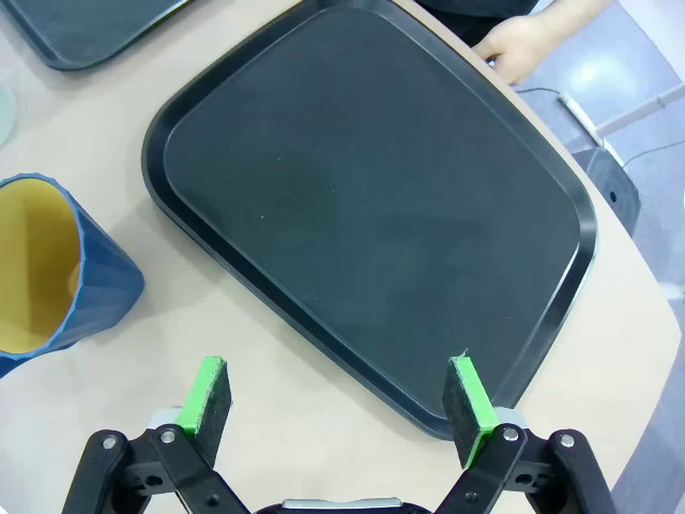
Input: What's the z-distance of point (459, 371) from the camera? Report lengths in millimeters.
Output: 126 millimeters
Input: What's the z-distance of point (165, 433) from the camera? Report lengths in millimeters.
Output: 92 millimeters
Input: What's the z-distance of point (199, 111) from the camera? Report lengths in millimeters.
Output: 255 millimeters
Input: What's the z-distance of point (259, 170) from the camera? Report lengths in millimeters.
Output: 261 millimeters
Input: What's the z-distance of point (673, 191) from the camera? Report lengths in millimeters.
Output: 1486 millimeters
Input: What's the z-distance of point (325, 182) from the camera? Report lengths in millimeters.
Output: 270 millimeters
